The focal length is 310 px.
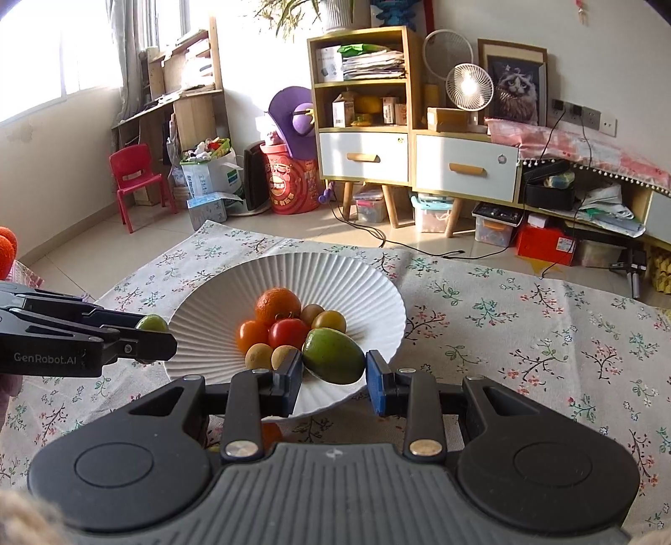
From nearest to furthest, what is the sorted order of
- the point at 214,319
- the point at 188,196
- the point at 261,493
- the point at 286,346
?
the point at 261,493
the point at 286,346
the point at 214,319
the point at 188,196

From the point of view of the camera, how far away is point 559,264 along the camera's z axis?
72.6 cm

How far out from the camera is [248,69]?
1.048 m

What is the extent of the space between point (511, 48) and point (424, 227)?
2.143 feet

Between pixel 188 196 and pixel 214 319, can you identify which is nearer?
pixel 214 319

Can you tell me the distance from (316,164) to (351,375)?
3.402ft

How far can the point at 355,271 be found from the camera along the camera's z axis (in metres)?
0.242

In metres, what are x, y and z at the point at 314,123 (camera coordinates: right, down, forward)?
(-0.057, -0.498, 0.867)

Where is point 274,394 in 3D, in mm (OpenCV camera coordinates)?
(-17, 32, 86)

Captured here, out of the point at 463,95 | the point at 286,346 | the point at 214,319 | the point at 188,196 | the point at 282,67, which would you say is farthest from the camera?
the point at 188,196

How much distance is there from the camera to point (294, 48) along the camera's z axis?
36.17 inches

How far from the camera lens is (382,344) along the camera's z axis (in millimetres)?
179

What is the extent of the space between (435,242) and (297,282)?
2.353ft

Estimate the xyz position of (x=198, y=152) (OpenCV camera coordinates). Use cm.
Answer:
(-54.7, -54.2, 110.6)

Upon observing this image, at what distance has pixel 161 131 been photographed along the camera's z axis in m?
1.277

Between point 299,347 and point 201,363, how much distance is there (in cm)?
6.4

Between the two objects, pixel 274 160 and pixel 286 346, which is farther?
pixel 274 160

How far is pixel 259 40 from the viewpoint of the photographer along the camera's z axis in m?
0.948

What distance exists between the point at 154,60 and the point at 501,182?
1851 millimetres

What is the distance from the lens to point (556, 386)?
0.156m

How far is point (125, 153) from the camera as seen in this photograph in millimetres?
1186

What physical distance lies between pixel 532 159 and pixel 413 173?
338mm
